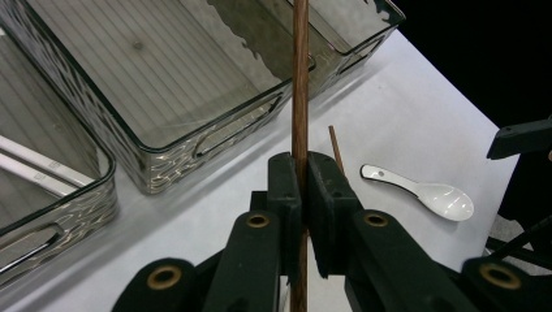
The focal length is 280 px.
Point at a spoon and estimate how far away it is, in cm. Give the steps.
Pixel: (443, 198)
Endpoints: (376, 166), (472, 213)
Apparent span = √((472 − 376)² + (213 − 166)²) = 107 px
Physical span ≈ 11.9 cm
Depth = focal length × physical span ÷ apparent span = 280 × 11.9 ÷ 107 = 31.1 cm
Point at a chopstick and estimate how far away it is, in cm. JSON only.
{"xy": [47, 164], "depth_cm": 18.3}
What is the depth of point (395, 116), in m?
0.37
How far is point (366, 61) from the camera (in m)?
0.40
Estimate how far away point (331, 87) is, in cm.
34.3
